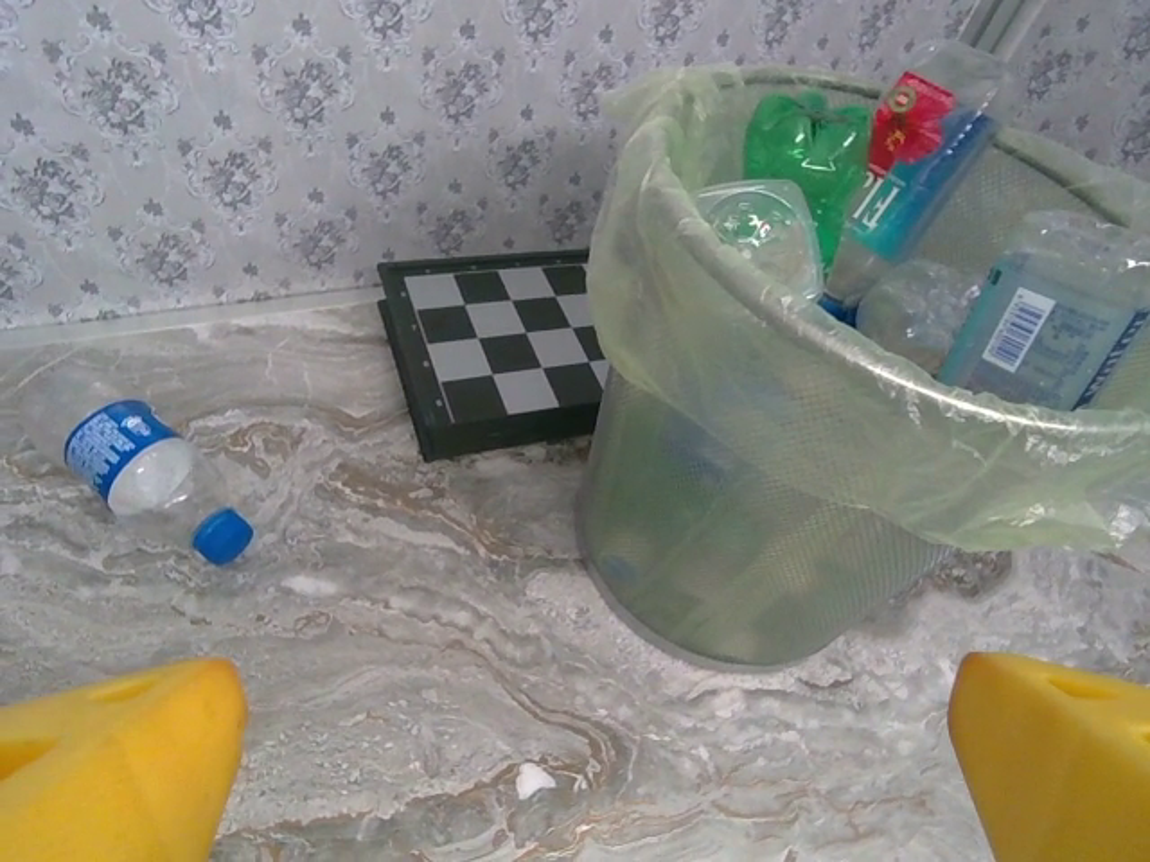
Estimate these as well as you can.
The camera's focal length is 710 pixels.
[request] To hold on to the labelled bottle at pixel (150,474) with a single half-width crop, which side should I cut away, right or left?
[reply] right
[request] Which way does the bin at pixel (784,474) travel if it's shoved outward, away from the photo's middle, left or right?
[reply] right
